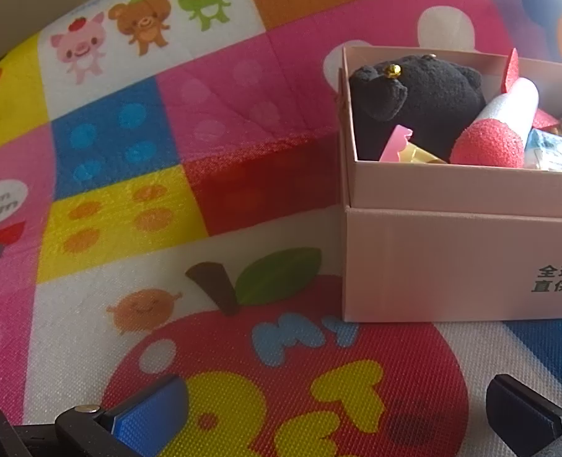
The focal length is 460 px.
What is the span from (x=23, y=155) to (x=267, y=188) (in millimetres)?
220

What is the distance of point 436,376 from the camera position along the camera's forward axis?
157 millimetres

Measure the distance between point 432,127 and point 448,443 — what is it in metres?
0.164

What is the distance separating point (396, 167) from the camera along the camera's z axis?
146 mm

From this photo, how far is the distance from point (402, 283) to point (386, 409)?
47 millimetres

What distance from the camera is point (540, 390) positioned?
14.4cm

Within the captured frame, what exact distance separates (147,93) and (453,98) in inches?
9.33

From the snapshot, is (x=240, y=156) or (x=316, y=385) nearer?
(x=316, y=385)

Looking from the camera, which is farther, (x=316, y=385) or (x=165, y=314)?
(x=165, y=314)

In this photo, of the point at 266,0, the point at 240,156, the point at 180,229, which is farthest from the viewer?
the point at 266,0

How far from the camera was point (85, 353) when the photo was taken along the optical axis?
180 millimetres

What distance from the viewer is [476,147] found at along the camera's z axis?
0.565 feet

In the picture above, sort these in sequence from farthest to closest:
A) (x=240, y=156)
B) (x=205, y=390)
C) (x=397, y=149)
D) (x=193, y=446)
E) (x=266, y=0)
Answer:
(x=266, y=0)
(x=240, y=156)
(x=397, y=149)
(x=205, y=390)
(x=193, y=446)

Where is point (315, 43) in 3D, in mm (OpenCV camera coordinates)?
(25, -150, 355)

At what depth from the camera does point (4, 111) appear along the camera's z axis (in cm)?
35.3

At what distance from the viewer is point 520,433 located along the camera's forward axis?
0.341 feet

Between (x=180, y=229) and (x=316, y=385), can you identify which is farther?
(x=180, y=229)

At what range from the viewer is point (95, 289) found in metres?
0.217

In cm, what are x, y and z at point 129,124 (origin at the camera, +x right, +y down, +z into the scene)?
(-12.0, -8.3, 34.7)

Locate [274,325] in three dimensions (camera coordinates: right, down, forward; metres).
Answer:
(-0.003, 0.039, 0.186)

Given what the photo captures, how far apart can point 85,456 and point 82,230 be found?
0.213 metres

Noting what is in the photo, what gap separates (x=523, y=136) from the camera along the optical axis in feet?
0.615

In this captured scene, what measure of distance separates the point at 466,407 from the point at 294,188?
0.568 ft
